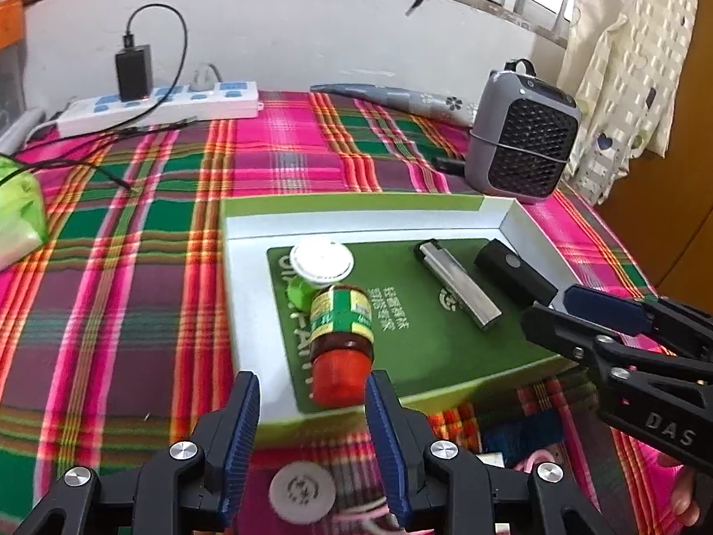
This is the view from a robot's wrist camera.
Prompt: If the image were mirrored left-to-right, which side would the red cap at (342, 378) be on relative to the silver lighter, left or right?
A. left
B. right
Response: B

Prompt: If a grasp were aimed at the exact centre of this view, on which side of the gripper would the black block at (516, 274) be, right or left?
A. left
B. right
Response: B

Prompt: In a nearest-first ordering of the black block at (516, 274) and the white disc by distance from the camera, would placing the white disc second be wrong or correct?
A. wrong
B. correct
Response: A

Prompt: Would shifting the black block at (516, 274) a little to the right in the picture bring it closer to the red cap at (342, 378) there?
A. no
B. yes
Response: A

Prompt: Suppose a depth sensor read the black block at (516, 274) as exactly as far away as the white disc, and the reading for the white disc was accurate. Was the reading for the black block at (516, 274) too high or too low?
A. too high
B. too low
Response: B

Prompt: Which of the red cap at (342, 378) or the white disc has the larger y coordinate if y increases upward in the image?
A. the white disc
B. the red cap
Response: B

